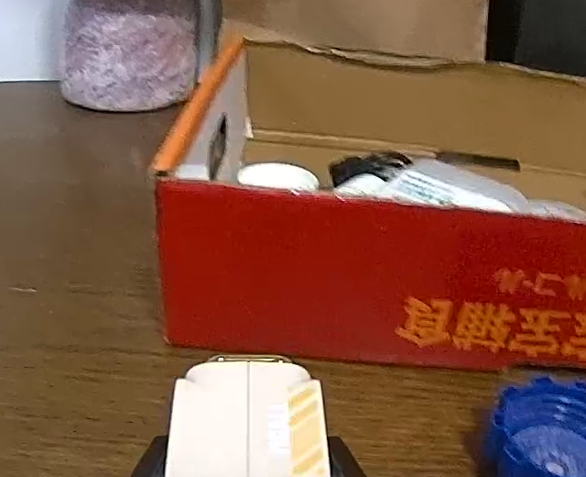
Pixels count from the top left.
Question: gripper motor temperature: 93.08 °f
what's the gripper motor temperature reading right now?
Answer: 93.08 °f

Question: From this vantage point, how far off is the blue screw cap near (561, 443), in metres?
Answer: 0.210

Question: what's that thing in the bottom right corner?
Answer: it's a blue plastic cap with a ridged edge.

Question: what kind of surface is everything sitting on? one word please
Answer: table

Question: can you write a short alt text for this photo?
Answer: an open cardboard box with small items inside sits on a dark brown wooden surface.

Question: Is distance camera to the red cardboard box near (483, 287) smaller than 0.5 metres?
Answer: Yes

